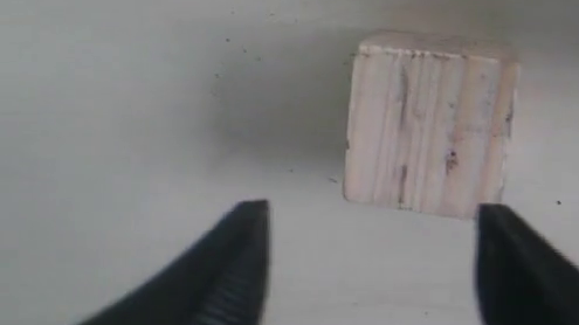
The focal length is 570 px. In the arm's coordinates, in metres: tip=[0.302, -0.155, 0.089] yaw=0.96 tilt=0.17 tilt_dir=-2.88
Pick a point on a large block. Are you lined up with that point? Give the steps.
Large block: pixel (433, 97)
Where the gripper would land: (402, 150)
Gap right in the image ~ 0.009 m
Gap up in the image ~ 0.017 m
Image right, in the arm's axes = (cos(yaw), sin(yaw)) = (cos(0.96), sin(0.96)) = (0.574, 0.819)
Image up, in the arm's axes = (-sin(yaw), cos(yaw)) = (-0.819, 0.574)
Move = gap right * image right + gap up * image up = 0.009 * (0.574, 0.819) + 0.017 * (-0.819, 0.574) = (-0.009, 0.017) m
New position = tip + move = (0.302, -0.155) + (-0.009, 0.017) = (0.293, -0.138) m
Distance to move = sqrt((-0.009)**2 + 0.017**2) = 0.019 m
Lined up (within 0.02 m)? 0.019 < 0.02, so yes
